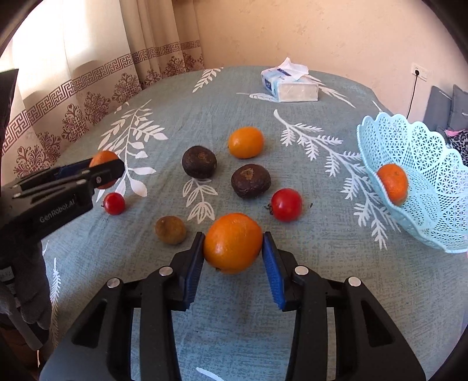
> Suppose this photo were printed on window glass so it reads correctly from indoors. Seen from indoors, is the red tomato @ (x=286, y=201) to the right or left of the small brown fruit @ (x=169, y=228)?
right
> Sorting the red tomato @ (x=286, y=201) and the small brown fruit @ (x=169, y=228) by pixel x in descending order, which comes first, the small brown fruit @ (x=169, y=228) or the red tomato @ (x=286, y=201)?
the red tomato
